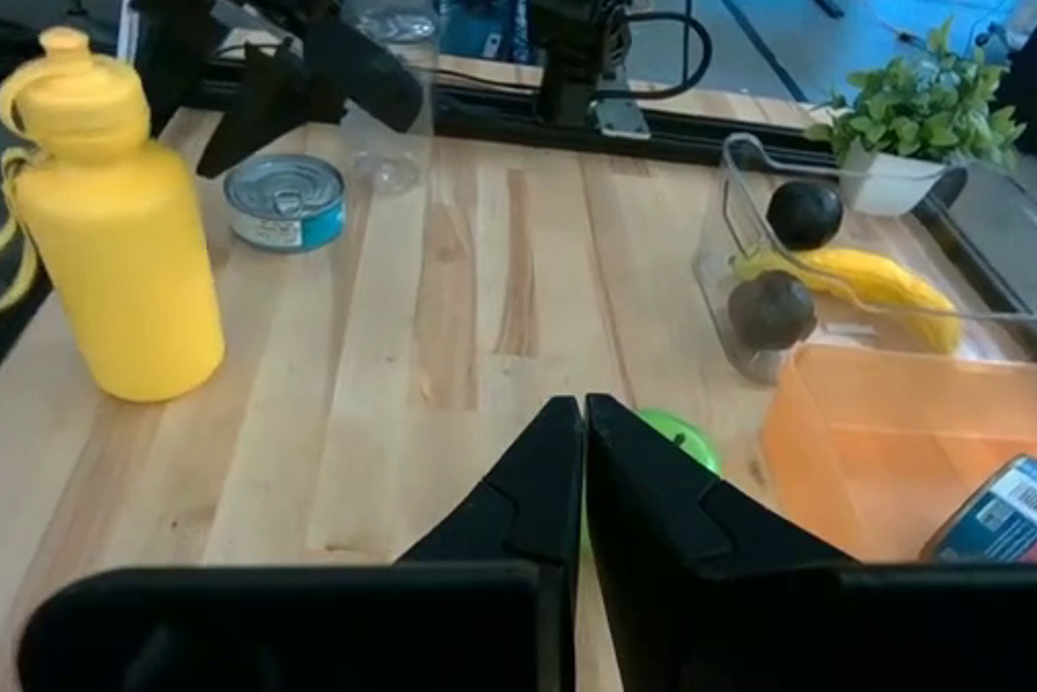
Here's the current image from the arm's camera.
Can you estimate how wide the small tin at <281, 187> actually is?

~0.080 metres

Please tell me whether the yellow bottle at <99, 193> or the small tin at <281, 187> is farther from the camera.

the small tin

